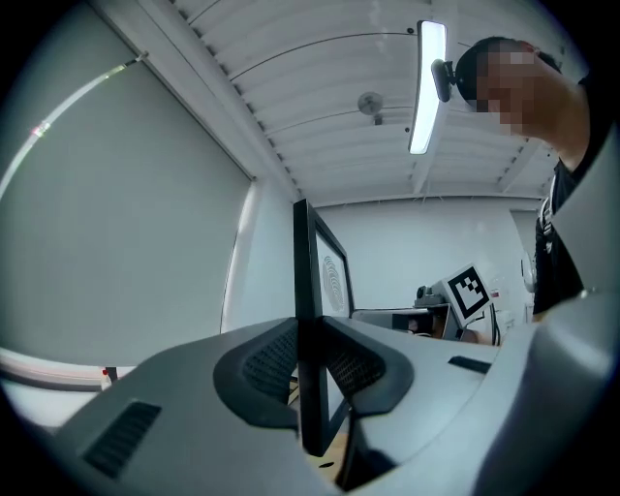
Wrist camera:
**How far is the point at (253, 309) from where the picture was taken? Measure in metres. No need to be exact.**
1.8 m.

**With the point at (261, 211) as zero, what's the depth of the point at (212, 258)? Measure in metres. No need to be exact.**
-0.5 m.

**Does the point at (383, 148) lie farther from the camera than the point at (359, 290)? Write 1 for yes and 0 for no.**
0

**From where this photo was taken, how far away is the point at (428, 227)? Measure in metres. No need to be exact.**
2.4 m.

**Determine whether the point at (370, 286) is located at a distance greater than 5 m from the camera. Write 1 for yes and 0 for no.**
0

